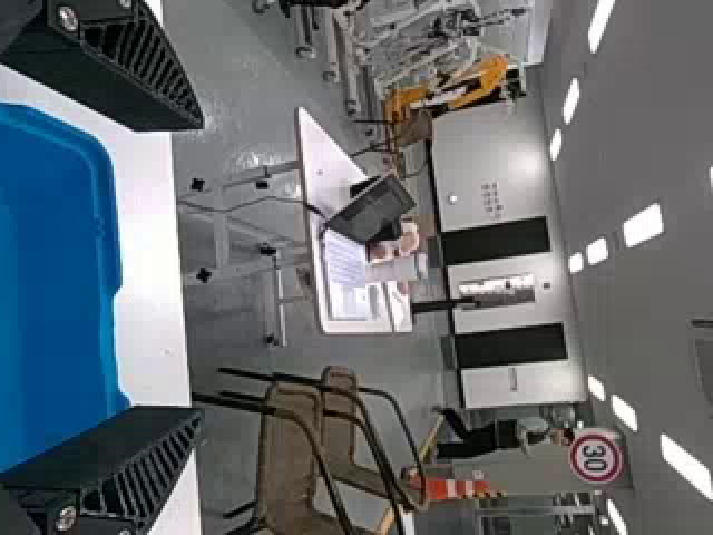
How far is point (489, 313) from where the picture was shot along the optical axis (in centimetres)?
939.8

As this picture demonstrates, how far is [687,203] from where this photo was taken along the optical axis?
386.7 centimetres

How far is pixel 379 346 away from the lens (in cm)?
467.7

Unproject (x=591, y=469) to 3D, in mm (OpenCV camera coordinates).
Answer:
(2169, 1864, 4335)

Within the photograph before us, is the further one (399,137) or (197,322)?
(399,137)

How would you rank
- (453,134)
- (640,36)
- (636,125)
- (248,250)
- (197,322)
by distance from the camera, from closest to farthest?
(197,322) → (248,250) → (640,36) → (636,125) → (453,134)

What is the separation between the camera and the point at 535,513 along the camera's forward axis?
908.9cm

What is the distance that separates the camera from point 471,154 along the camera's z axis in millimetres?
8603

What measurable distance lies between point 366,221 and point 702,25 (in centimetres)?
337.5

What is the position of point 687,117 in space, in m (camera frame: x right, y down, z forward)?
(2.594, -1.181, 3.625)

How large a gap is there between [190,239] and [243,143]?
0.784m

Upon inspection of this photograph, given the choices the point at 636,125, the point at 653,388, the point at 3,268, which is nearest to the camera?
the point at 3,268

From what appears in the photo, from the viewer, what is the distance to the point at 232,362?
2.092 metres

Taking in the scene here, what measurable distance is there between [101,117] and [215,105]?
6.360 feet

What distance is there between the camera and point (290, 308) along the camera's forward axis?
276.6 cm

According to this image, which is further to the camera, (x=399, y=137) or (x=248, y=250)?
(x=399, y=137)

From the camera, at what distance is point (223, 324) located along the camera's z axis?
6.762ft

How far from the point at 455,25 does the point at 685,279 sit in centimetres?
298.7

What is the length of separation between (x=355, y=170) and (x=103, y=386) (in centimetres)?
143.1

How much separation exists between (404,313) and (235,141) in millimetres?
1201

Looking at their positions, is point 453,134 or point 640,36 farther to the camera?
point 453,134

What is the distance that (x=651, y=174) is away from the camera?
14.979 feet

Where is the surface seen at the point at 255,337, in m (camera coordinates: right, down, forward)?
(-0.473, 0.330, 2.306)
